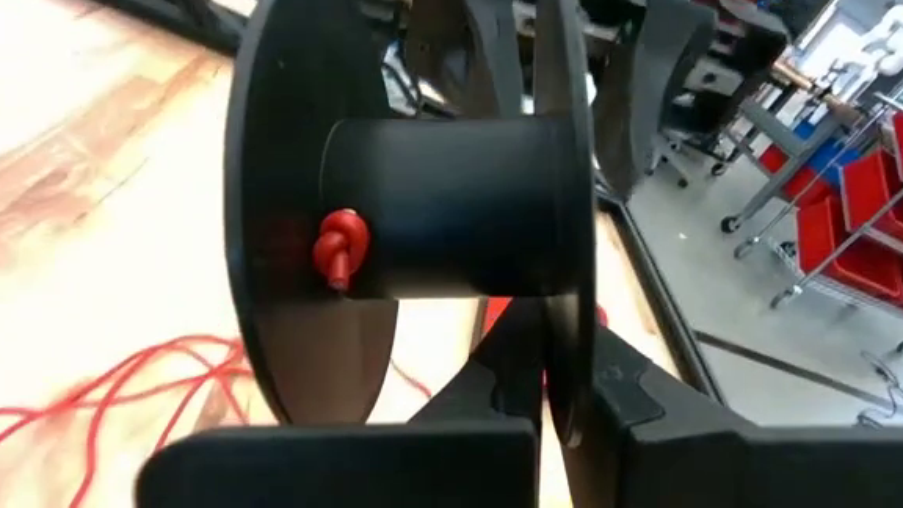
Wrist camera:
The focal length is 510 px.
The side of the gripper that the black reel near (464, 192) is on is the left.
